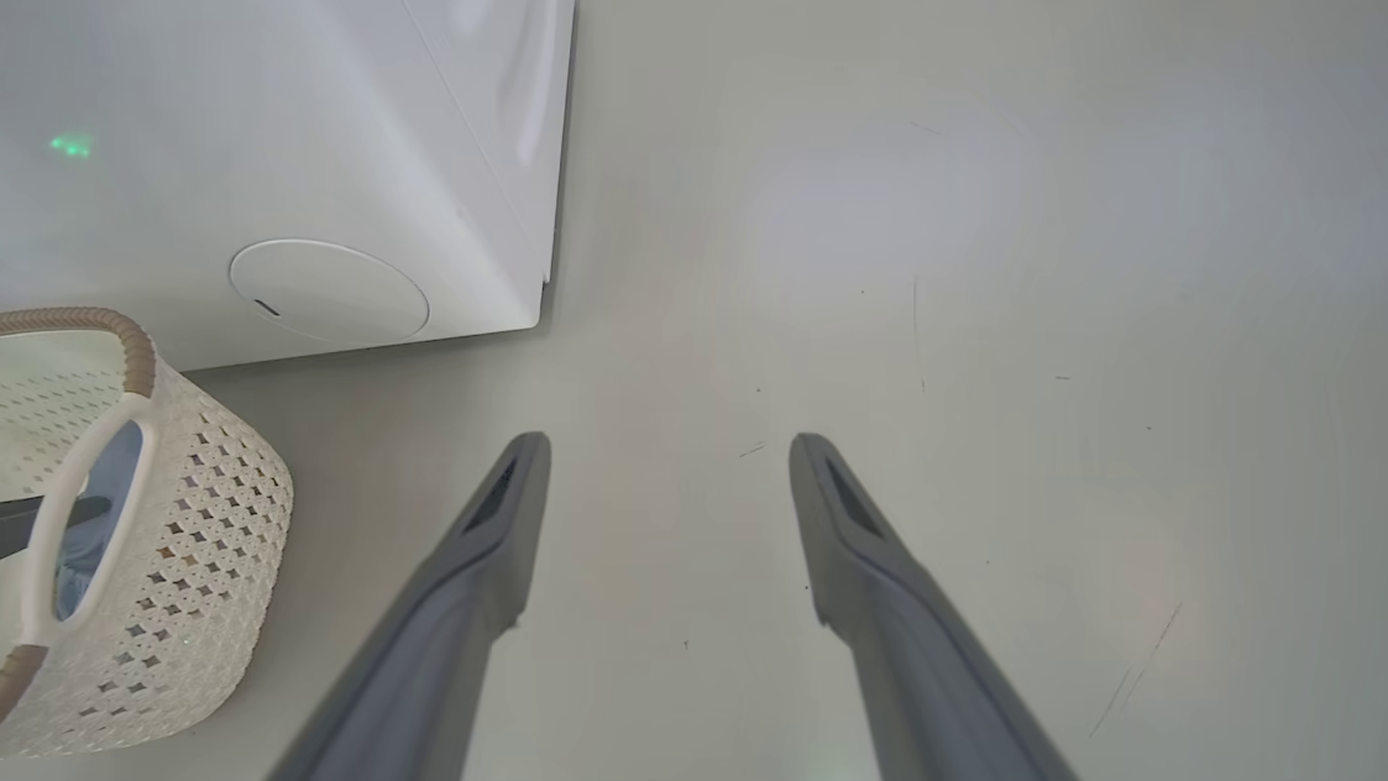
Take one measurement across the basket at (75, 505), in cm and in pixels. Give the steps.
True size ≈ 21.7 cm
Endpoints: (75, 308), (75, 751)
Size in the image = 751 − 308 = 443 px
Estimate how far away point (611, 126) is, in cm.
49.7
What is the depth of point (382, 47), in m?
0.25
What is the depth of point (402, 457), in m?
0.39
